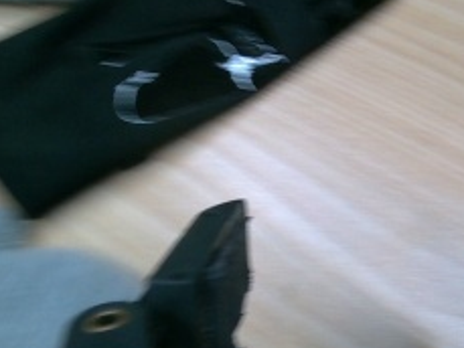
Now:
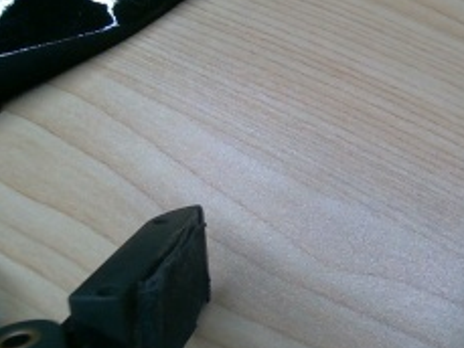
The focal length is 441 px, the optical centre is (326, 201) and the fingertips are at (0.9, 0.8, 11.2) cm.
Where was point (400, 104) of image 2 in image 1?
out of view
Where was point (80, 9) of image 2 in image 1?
[214, 77]
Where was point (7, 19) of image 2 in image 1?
[158, 84]
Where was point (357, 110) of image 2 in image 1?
[439, 174]
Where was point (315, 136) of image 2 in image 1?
[405, 195]
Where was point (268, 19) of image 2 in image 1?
[368, 90]
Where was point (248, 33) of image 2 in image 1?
[352, 102]
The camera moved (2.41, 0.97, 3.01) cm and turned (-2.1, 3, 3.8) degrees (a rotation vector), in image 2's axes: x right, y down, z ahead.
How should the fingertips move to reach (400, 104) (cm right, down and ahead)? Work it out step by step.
Same point in image 1: out of view, so can't triangulate
Depth ≈ 13.4 cm
Right of the camera = (x − centre x) × depth ÷ focal length = (400 − 326) × 13.4 ÷ 441 = 2.2 cm
Down from the camera = (y − centre y) × depth ÷ focal length = (104 − 201) × 13.4 ÷ 441 = -2.9 cm
Offset = (right, down, depth) − fingertips = (2.2, -2.9, 13.4) − (0.9, 0.8, 11.2) = (1.3, -3.7, 2.2) cm
Between the fingers? no
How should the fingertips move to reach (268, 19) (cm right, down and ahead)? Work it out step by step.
Same point in image 1: (368, 90)
Lens distortion: small
Corrected for the turn = (368, 90) rotated by (2.1, -3, -3.8) degrees = (337, 71)
Shift in x = 337 − 268 = 69 px
Pixels from centre = 337 − 326 = 11 px
Depth = (focal length × move right − pixels from centre × move ahead) ÷ shift = (441 × 2.41 − 11 × 3.01) ÷ 69 = (1062.81 − 33.11) ÷ 69 = 1029.7 ÷ 69 = 14.9 cm
Right of the camera = (x − centre x) × depth ÷ focal length = (268 − 326) × 14.9 ÷ 441 = -2.0 cm
Down from the camera = (y − centre y) × depth ÷ focal length = (19 − 201) × 14.9 ÷ 441 = -6.1 cm
Offset = (right, down, depth) − fingertips = (-2.0, -6.1, 14.9) − (0.9, 0.8, 11.2) = (-2.9, -6.9, 3.7) cm
Between the fingers? no
